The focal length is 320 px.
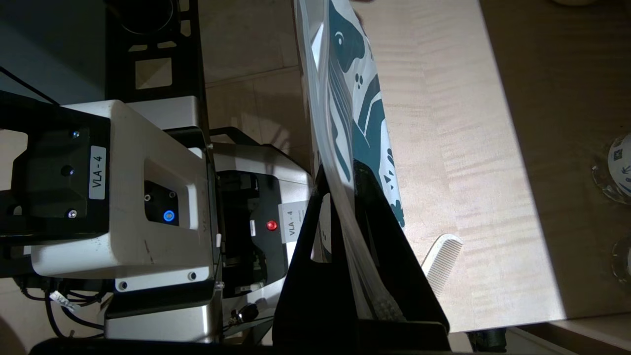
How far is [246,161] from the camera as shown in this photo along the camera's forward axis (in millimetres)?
857

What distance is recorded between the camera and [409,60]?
344mm

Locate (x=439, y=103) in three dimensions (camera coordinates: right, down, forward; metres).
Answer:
(0.129, -0.076, 0.331)

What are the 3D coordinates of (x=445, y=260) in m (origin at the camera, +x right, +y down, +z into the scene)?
(0.121, 0.078, 0.297)

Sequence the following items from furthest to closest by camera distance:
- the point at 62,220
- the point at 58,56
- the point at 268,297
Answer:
1. the point at 58,56
2. the point at 268,297
3. the point at 62,220

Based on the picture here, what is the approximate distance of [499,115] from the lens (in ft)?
1.070

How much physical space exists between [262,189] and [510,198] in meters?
0.631

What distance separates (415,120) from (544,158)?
0.433 ft

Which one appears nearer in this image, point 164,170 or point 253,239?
point 164,170

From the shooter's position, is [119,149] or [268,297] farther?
[268,297]

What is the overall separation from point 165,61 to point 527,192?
0.542 meters

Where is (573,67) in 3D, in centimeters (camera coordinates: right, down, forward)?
(27.2, -11.5, 33.4)

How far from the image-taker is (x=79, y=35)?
882 millimetres

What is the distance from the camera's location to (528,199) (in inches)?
12.05

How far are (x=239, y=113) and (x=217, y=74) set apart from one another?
7.42 inches

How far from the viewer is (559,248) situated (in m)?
0.295

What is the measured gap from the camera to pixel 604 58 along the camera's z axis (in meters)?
0.335

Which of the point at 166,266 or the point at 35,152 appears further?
the point at 166,266

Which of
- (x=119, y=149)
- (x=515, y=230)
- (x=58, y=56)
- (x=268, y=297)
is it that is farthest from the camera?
(x=58, y=56)

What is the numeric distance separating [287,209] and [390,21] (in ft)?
1.820

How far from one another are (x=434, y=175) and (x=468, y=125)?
2.53 inches

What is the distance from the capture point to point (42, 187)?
21.8 centimetres

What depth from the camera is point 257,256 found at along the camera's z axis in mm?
855
